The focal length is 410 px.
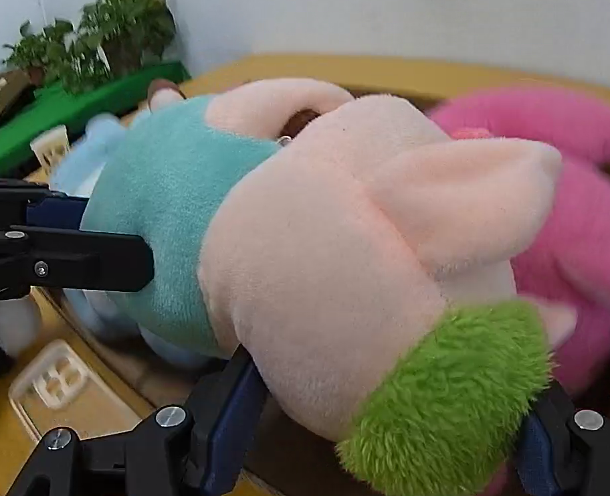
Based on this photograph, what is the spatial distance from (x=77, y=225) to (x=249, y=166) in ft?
0.401

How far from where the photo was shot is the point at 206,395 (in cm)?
8.2

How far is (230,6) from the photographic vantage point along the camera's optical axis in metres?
0.942

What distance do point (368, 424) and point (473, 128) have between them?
18.7 centimetres

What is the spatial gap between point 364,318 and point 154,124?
9.1 cm

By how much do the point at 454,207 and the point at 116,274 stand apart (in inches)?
4.05

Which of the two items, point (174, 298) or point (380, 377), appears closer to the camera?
point (380, 377)

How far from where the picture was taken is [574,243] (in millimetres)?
129

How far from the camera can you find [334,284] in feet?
0.252

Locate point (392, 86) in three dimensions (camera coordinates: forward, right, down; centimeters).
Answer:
(62.2, 13.8, -26.5)

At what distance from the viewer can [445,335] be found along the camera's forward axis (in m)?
0.070

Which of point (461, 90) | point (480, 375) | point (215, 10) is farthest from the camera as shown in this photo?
point (215, 10)

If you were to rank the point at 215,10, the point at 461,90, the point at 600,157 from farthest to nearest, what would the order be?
the point at 215,10, the point at 461,90, the point at 600,157

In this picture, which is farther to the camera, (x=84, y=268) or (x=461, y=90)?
(x=461, y=90)

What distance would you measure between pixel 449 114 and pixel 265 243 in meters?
0.187

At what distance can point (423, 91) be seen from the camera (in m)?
0.586

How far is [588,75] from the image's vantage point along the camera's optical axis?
21.92 inches

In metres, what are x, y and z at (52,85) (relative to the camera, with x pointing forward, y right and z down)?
(1.462, -1.156, -0.678)

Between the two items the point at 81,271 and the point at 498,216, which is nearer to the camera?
the point at 498,216

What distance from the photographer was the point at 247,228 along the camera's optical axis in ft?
0.285

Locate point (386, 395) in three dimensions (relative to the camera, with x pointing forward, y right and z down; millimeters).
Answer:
(72, 14, 28)

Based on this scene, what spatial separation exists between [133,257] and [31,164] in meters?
1.071

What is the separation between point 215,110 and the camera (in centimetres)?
11.3
